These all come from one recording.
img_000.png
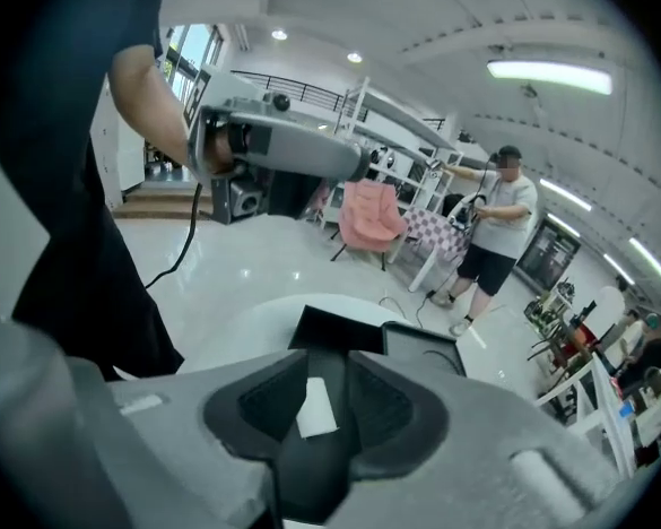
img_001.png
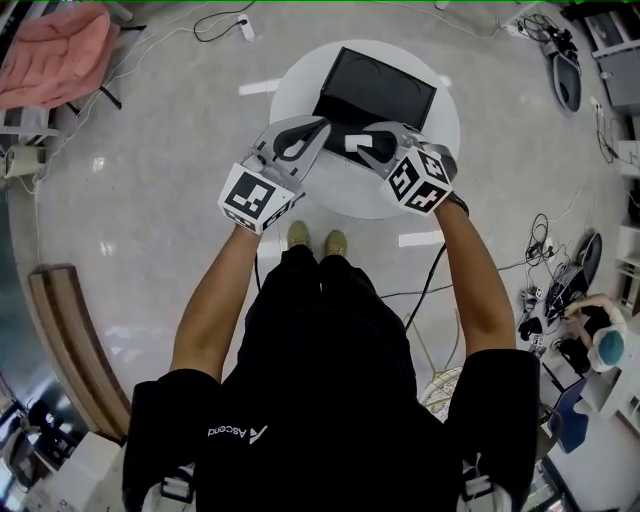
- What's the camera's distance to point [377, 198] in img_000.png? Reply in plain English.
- The distance between the lens and point [377, 198] in img_000.png is 6.5 feet.
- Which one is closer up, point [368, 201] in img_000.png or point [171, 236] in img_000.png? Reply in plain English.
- Out of point [368, 201] in img_000.png and point [171, 236] in img_000.png, closest to the camera is point [171, 236] in img_000.png.
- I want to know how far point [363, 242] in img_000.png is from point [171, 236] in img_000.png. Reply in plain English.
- A string stretched from point [363, 242] in img_000.png to point [171, 236] in img_000.png would measure 6.3 feet.
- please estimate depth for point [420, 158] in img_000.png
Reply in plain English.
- Point [420, 158] in img_000.png appears at a camera distance of 7.5 feet.
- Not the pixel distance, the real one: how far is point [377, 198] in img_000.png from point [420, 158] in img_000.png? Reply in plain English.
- The direct distance between point [377, 198] in img_000.png and point [420, 158] in img_000.png works out to 4.1 feet.
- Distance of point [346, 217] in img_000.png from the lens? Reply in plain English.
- In camera coordinates, point [346, 217] in img_000.png has a depth of 5.2 feet.
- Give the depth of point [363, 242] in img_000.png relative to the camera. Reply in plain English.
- Looking through the camera, point [363, 242] in img_000.png is about 5.3 feet away.
